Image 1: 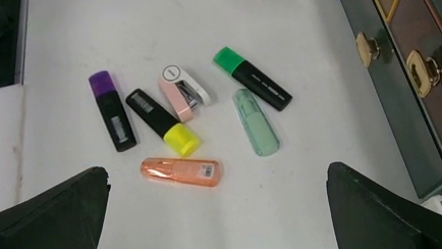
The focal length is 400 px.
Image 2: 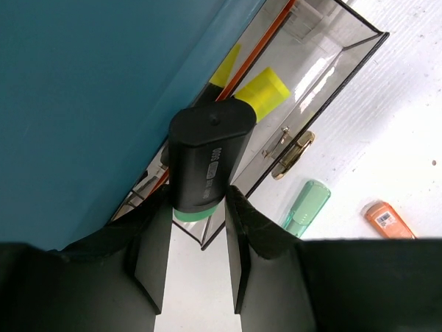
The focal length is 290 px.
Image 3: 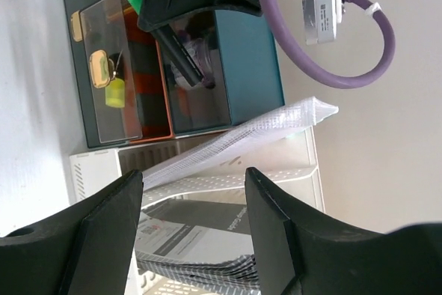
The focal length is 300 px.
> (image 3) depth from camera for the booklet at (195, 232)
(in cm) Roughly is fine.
About 42 centimeters.
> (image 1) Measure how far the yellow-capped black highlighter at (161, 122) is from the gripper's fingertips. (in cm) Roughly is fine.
About 31 centimeters.
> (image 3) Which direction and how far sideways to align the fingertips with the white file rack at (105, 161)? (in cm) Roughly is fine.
Left by 12 centimeters.
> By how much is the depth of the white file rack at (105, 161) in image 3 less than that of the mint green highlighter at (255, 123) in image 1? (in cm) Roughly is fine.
8 centimeters.
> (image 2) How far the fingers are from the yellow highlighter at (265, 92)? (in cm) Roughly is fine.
About 9 centimeters.
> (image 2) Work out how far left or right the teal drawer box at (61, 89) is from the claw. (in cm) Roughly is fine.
Left by 4 centimeters.
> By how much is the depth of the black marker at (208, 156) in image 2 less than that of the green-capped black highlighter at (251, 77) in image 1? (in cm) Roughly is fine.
37 centimeters.
